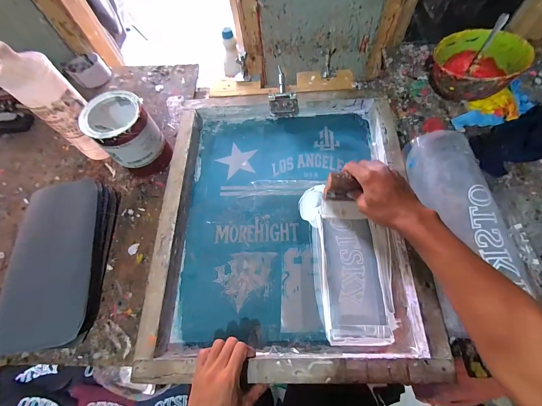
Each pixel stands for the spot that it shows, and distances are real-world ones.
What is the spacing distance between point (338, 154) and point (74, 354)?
1.970ft

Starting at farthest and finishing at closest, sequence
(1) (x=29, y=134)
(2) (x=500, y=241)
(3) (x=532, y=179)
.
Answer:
(1) (x=29, y=134) > (3) (x=532, y=179) > (2) (x=500, y=241)

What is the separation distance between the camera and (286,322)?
1.347 feet

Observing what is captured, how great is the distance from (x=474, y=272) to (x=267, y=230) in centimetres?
31.5

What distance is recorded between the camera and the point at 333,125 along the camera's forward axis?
575 millimetres

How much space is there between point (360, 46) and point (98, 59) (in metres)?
0.685

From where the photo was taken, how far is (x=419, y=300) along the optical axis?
37.4 cm

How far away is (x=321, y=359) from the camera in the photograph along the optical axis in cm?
35.4

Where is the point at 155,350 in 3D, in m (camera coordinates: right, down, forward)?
(-0.175, 0.225, 0.380)

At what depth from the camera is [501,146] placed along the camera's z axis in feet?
1.656

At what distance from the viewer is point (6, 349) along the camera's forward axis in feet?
1.369

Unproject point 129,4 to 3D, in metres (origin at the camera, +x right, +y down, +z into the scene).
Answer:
(-0.948, -1.329, 1.727)

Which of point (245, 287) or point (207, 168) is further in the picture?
point (207, 168)

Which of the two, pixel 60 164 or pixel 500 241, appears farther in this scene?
pixel 60 164

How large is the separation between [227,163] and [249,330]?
336mm

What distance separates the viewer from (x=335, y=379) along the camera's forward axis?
340 mm

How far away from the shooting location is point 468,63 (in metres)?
0.577

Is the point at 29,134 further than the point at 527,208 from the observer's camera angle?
Yes

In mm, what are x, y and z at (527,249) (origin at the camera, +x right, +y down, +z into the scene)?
(449, 82, 424)

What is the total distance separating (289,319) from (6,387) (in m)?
1.220

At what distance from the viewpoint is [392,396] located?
83.2 cm

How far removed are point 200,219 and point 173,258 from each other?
0.093 m

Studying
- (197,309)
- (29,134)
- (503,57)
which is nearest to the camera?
(197,309)
